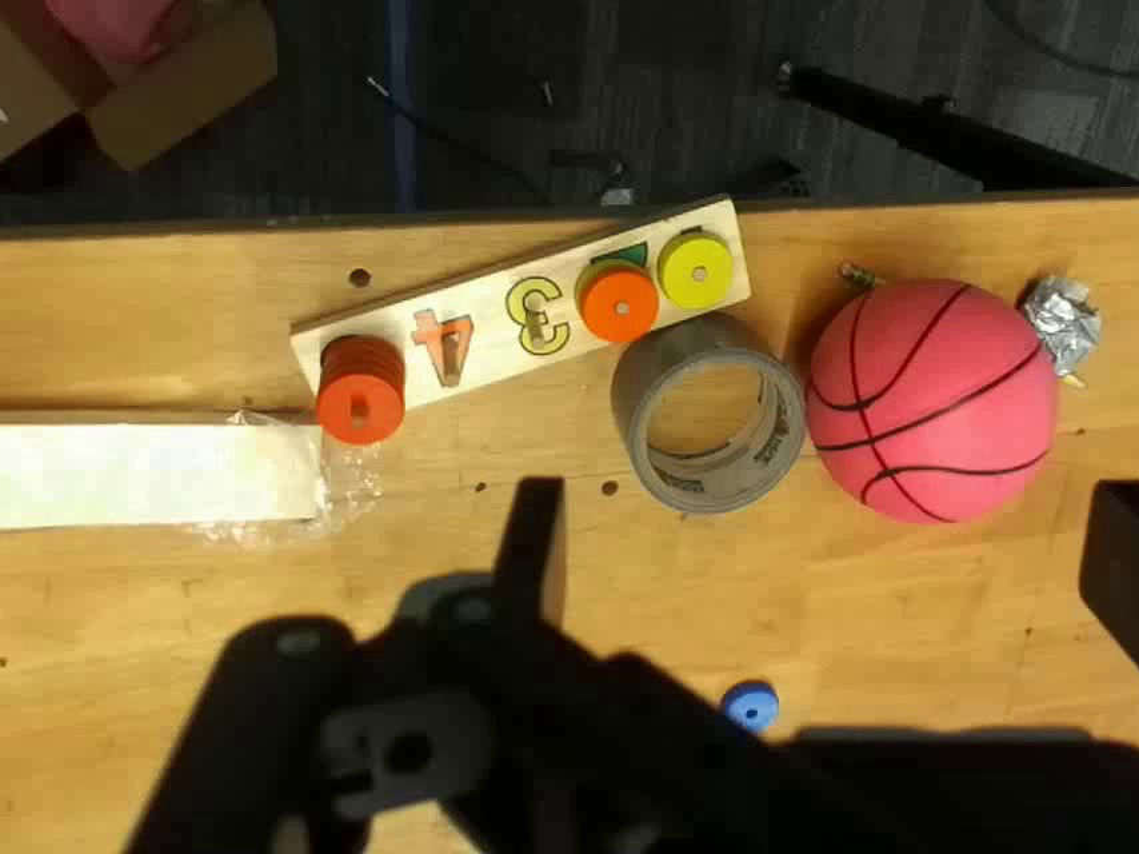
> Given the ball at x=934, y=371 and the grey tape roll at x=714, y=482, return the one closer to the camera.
ball
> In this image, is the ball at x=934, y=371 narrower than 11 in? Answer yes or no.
yes
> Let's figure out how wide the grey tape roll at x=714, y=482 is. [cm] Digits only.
9.2
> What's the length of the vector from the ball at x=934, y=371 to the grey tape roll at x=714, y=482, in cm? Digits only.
13.9
